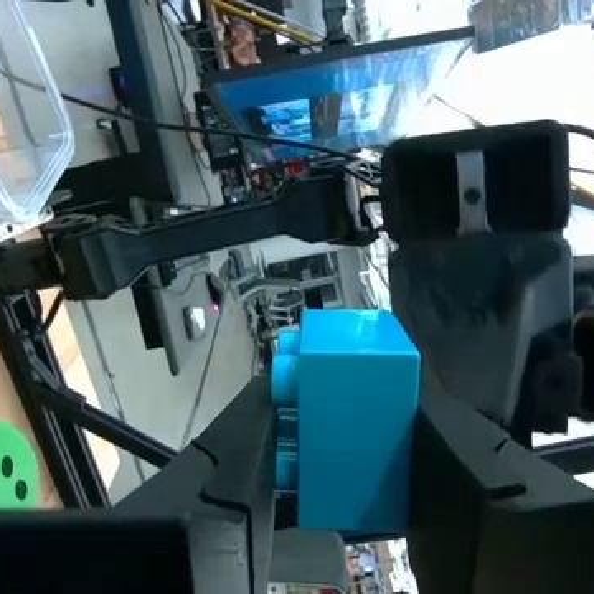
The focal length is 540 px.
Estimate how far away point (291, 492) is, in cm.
9.1
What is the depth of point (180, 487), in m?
0.063
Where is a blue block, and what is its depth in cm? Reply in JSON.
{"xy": [355, 419], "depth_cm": 8.8}
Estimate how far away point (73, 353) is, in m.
0.743
